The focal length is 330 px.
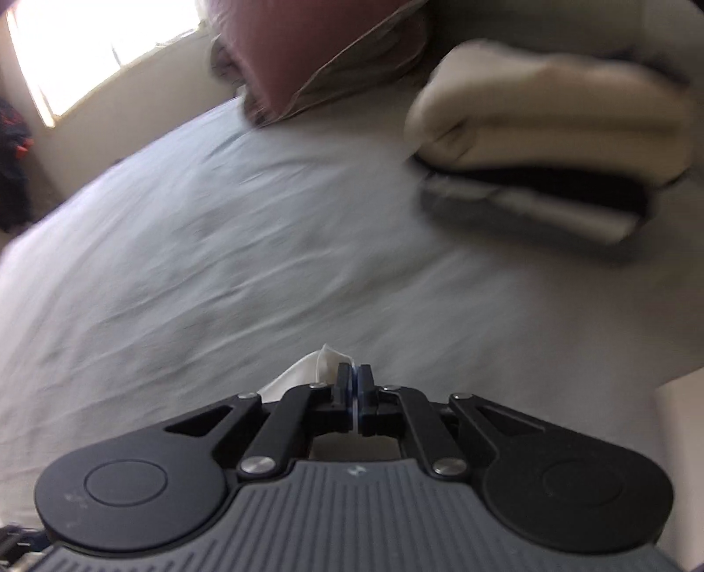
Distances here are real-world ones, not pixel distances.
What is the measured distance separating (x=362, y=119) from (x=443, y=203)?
1.072 ft

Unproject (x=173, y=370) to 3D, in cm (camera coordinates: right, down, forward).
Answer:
(-15.3, 6.6, 24.1)

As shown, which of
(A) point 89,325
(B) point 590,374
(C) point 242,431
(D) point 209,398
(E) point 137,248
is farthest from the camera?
(E) point 137,248

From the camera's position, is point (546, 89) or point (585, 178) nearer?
point (546, 89)

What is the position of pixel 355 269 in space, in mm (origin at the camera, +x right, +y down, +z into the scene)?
(1, -18, 265)

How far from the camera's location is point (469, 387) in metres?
0.180

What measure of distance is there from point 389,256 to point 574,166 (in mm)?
160

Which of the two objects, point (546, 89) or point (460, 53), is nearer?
point (546, 89)

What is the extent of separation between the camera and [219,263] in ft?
1.050

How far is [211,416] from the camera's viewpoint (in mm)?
76

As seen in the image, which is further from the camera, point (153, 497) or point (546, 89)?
point (546, 89)

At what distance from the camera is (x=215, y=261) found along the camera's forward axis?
1.060 feet

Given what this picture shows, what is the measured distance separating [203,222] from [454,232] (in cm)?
31.3

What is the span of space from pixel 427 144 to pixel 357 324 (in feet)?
0.441

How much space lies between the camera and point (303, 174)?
0.399 metres

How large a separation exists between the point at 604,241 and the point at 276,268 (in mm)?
275

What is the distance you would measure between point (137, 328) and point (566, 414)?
14.82 inches

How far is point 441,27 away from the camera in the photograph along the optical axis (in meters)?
0.551

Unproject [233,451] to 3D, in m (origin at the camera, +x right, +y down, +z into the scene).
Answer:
(-0.028, 0.037, 0.066)

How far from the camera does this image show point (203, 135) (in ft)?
2.515

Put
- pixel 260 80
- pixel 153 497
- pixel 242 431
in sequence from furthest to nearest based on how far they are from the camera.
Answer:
pixel 260 80, pixel 242 431, pixel 153 497

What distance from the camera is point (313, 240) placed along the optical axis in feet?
0.990

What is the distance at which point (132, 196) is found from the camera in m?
0.607
